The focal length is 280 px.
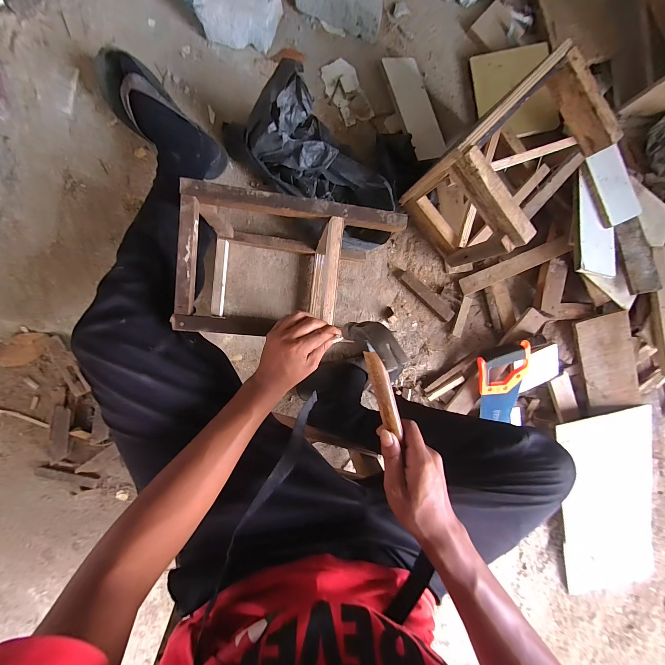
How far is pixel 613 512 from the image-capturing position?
33.10 inches

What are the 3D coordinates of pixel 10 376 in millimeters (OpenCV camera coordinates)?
(-684, 94, 605)

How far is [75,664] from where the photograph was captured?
0.174 m

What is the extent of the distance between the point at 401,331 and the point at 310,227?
33.8cm

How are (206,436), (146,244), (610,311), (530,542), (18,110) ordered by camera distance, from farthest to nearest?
(530,542)
(610,311)
(18,110)
(146,244)
(206,436)

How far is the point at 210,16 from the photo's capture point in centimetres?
60.0

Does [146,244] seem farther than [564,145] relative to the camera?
No

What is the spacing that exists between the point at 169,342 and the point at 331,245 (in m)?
0.277

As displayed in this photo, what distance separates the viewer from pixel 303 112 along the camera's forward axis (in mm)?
543

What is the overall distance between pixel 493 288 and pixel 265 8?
0.830 metres

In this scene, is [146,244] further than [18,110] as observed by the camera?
No

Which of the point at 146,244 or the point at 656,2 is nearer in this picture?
the point at 146,244

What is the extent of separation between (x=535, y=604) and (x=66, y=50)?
181.1 cm

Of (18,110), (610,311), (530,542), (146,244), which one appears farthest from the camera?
(530,542)

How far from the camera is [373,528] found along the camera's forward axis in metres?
0.399

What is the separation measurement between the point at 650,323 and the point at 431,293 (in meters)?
0.591

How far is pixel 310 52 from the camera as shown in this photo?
0.690 metres

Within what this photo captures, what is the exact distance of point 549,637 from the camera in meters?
0.836

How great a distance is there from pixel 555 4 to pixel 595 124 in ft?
1.652

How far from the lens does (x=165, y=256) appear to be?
0.447 m

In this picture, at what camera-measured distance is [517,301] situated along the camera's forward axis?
2.549 feet

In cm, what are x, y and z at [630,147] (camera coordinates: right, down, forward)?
(90.7, -56.5, 86.7)

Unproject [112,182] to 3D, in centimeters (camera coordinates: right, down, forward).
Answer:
(-47.1, -32.1, 61.0)
